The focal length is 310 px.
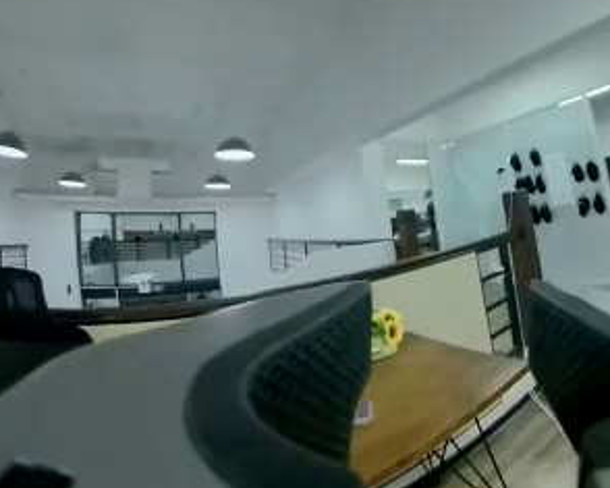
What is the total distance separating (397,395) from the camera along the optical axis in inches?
35.95

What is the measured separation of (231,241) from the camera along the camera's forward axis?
6763mm

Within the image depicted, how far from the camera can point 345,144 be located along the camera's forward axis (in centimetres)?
372.3

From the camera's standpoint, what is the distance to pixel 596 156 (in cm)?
235.9

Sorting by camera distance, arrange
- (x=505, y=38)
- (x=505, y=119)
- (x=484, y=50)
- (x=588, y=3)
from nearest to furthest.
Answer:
(x=588, y=3) → (x=505, y=38) → (x=484, y=50) → (x=505, y=119)

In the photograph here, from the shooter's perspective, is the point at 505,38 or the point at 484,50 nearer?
the point at 505,38

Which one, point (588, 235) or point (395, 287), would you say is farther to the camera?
point (588, 235)

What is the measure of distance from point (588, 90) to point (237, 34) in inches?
170.16

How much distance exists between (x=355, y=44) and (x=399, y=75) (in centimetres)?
95.8

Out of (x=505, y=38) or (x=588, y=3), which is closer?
(x=588, y=3)

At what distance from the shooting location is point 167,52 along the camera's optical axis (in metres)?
3.605

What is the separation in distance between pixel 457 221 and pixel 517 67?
10.482ft

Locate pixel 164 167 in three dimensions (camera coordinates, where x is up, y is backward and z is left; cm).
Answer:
(126.2, -615.3, 266.2)

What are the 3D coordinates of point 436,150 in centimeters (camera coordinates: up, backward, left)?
(140.5, -447.8, -198.9)

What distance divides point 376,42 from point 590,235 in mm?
3346

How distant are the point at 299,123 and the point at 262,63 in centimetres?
107.4

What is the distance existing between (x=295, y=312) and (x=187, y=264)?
7.195 metres

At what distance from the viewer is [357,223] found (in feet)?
14.291

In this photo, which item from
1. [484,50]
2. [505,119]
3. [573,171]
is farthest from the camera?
[505,119]

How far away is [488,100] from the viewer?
10.329ft

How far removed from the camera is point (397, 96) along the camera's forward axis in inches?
102.05

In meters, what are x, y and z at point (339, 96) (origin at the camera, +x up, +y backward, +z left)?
(1.718, -3.529, -0.314)

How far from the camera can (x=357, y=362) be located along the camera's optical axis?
0.316 feet
